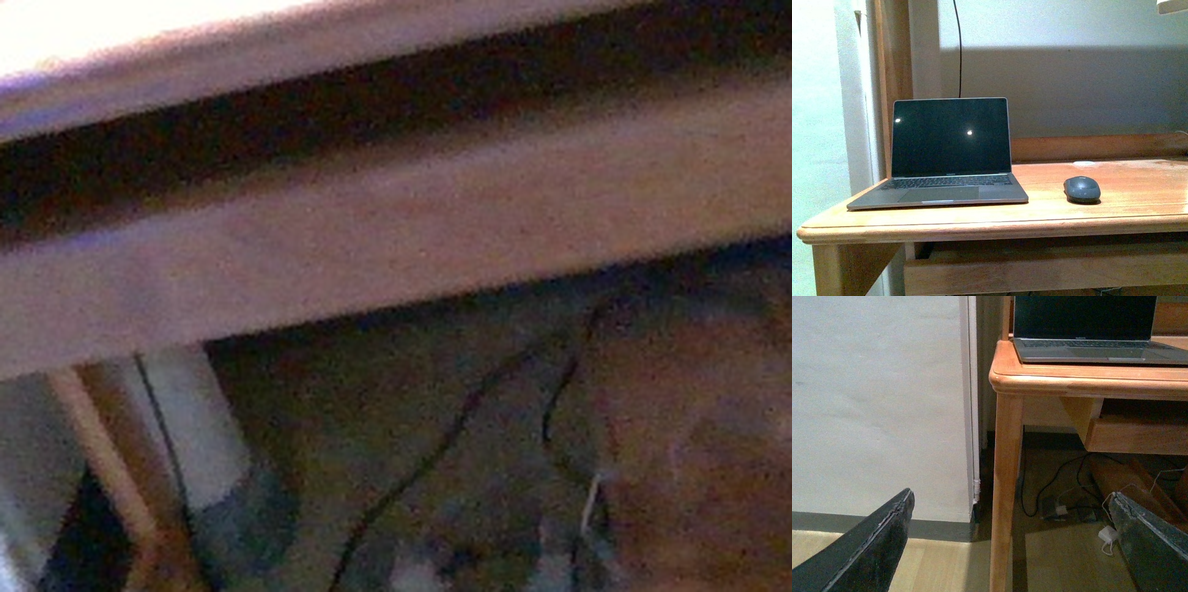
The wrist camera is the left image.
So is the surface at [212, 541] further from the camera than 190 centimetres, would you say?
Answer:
no
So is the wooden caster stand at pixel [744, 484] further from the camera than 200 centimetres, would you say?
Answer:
no
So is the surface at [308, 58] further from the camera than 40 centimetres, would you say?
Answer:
no
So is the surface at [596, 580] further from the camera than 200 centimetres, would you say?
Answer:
no
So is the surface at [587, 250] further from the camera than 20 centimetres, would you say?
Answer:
yes
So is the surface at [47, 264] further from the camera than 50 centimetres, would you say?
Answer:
no
